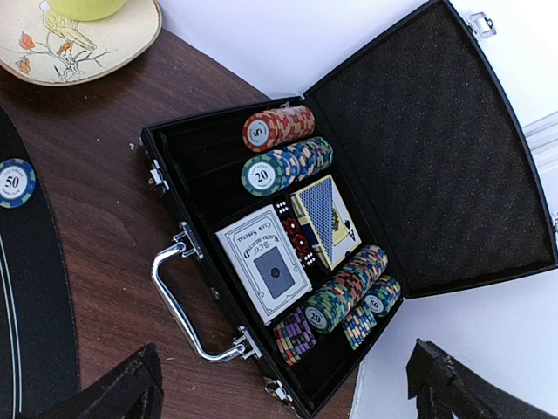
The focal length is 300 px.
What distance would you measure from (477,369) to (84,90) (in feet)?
1.646

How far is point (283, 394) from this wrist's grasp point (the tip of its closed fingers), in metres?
0.165

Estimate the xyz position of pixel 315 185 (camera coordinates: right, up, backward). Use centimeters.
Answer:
(3.4, 2.3, -31.7)

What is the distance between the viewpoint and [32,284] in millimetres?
156

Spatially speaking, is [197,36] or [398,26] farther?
[197,36]

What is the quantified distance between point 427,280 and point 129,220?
1.115ft

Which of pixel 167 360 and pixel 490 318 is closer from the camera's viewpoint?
pixel 167 360

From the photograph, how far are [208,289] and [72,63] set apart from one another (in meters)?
0.248

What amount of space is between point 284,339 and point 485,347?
0.772 feet

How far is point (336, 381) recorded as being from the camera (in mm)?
256

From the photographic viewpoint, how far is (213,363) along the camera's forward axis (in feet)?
0.731

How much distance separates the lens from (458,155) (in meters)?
0.264

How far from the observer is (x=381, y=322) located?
1.045 ft

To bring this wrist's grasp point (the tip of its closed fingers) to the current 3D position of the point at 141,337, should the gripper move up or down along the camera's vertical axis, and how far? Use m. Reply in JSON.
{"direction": "down", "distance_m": 0.047}

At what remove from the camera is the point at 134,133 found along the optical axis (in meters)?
0.243

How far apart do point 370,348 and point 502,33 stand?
1.213 feet

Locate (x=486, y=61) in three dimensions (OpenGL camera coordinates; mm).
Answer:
(188, 134, -205)

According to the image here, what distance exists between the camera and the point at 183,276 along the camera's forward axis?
0.235m

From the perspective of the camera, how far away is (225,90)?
32.3 cm

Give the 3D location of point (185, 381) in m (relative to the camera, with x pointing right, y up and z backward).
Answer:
(-0.080, -0.142, -0.204)

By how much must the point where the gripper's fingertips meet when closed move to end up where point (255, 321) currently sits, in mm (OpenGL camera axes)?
(-24, -35, -128)

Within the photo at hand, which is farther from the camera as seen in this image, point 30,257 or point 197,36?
point 197,36

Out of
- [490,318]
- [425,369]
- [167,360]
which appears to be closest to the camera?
[425,369]

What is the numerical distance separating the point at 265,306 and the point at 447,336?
23.9 centimetres

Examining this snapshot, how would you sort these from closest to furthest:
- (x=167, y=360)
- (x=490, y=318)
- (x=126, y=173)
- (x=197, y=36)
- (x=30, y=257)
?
1. (x=30, y=257)
2. (x=167, y=360)
3. (x=126, y=173)
4. (x=490, y=318)
5. (x=197, y=36)

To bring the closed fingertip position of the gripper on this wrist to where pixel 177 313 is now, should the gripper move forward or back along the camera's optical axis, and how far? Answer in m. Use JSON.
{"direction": "forward", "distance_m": 0.119}

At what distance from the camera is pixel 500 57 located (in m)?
0.236
